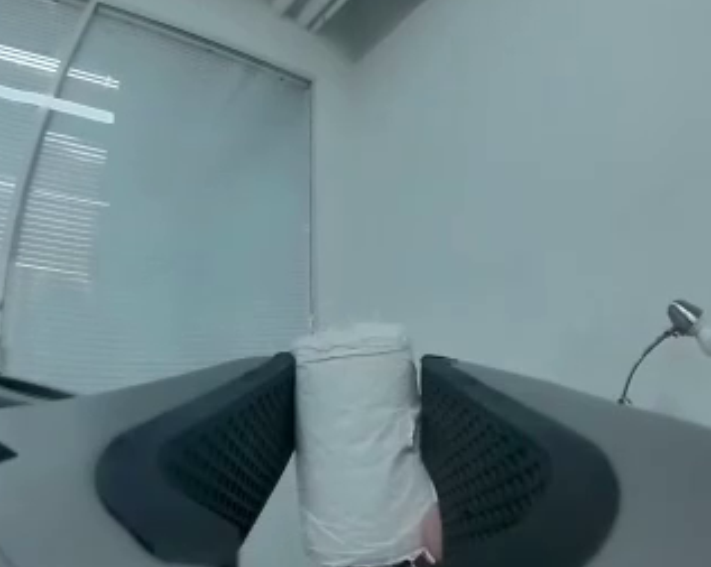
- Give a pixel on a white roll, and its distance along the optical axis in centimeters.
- x=357, y=440, 12 centimetres
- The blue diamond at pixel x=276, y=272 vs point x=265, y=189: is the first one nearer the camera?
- I don't see the blue diamond anywhere in the frame.
